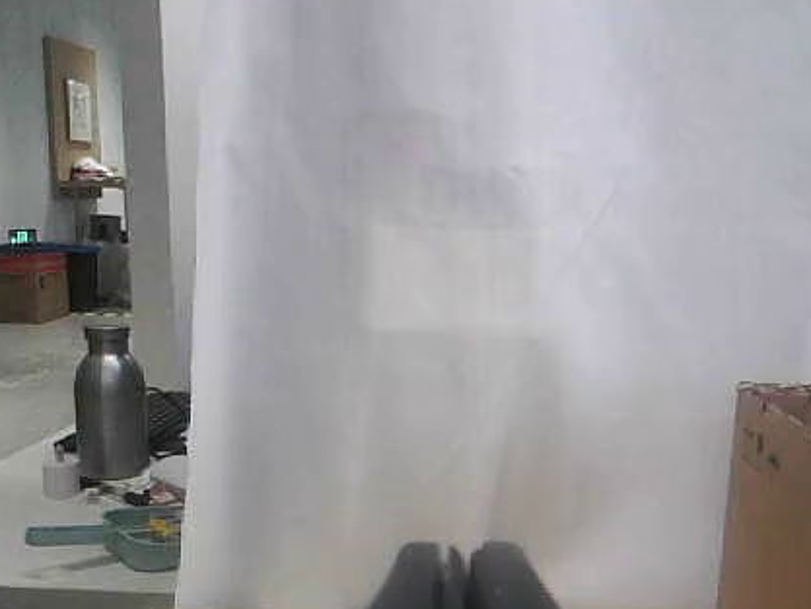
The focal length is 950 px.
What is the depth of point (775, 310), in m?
0.642
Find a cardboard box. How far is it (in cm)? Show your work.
Location: (30, 283)
Edges: (29, 253), (29, 322)
Size in pixels = 322 - 253 = 69 px
Actual size ≈ 37.7 cm
Depth = focal length * actual size / size in pixels = 950 * 37.7 / 69 = 519.1 cm
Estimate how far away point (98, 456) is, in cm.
109.7
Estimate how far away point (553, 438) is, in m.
0.669
